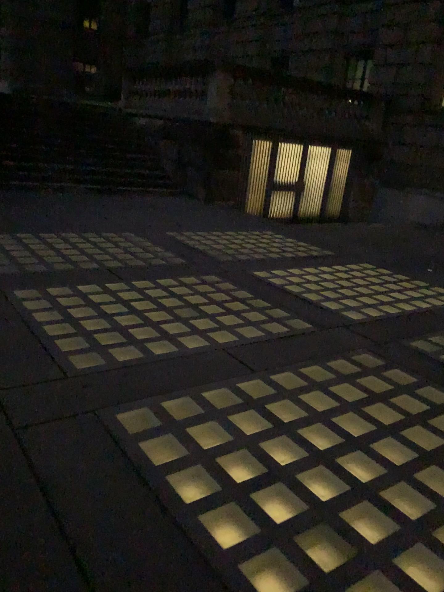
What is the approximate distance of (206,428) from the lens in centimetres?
255

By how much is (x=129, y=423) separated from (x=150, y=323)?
134 centimetres

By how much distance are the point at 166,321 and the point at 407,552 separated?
93.5 inches

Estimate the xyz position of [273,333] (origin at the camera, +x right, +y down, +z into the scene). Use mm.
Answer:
(411, 346, 3887)

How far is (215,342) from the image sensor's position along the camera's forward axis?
141 inches

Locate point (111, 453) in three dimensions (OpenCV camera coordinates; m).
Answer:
(-0.50, 0.75, 2.24)

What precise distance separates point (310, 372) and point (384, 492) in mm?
1150

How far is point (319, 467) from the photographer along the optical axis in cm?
234

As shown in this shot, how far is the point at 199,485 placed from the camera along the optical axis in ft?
6.97

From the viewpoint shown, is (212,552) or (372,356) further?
(372,356)

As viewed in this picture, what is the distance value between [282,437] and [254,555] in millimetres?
790

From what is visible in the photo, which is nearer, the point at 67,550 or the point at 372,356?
the point at 67,550

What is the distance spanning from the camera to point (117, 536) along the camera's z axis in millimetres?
1803

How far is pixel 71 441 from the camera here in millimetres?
2285

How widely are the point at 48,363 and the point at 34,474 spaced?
1025 mm

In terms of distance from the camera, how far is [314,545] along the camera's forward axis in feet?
6.17

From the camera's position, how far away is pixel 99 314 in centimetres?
381

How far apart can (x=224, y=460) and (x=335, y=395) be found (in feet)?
3.37

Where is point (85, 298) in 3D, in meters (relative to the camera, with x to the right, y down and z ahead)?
(-1.14, 0.07, 4.10)

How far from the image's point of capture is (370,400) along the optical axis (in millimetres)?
3051
